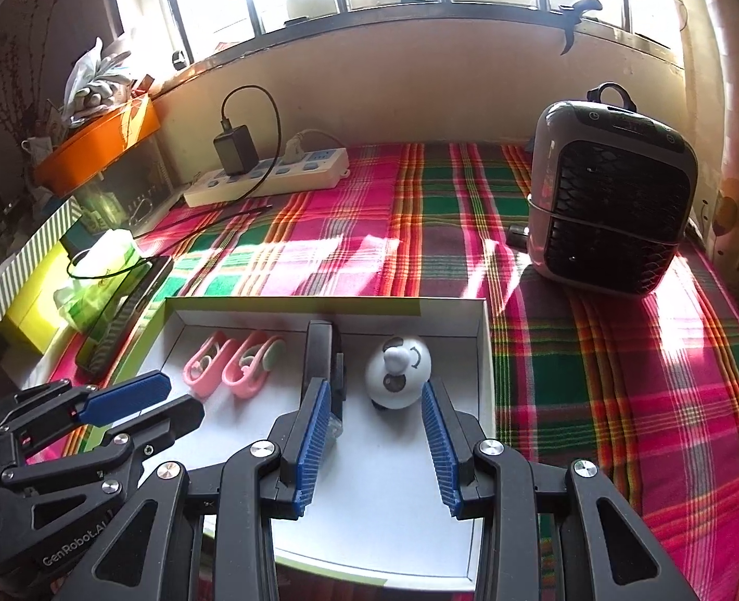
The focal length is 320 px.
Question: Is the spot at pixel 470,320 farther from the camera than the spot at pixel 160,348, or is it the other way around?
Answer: spot at pixel 160,348

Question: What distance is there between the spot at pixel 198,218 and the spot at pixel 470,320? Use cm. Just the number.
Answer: 39.4

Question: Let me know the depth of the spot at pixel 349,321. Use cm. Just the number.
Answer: 20.1

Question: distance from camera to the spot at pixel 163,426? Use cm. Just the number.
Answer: 11.1

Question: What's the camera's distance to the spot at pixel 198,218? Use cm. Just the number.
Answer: 39.9

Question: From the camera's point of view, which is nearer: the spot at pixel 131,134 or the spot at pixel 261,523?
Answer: spot at pixel 261,523

